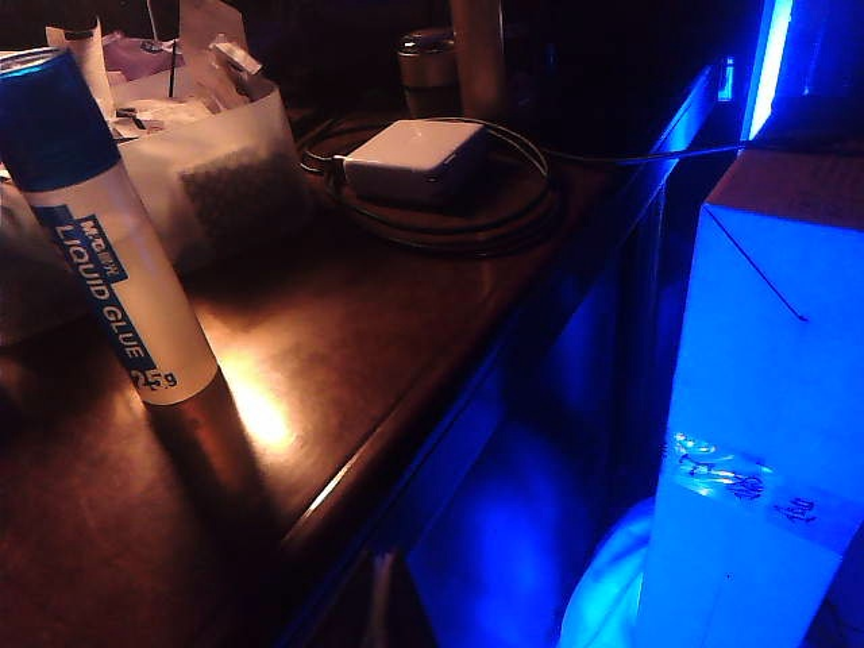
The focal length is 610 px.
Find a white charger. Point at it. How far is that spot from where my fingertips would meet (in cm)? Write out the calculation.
Where the fingertips would meet: at (382, 561), depth ≈ 9.6 cm
White charger: at (419, 161), depth ≈ 40.6 cm
Forward = object depth - fingertip depth = 40.6 - 9.6 = 31.0 cm
Right of the fingertips ≈ -0.5 cm
Down from the fingertips ≈ -14.3 cm
Total distance = sqrt(forward^2 + right^2 + down^2) = sqrt(31.0^2 + (-0.5)^2 + (-14.3)^2) = 34.1 cm
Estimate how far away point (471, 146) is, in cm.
42.5
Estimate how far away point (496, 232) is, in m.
0.373
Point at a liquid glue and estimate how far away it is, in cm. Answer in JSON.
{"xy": [58, 149], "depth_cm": 21.5}
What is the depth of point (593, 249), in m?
0.386
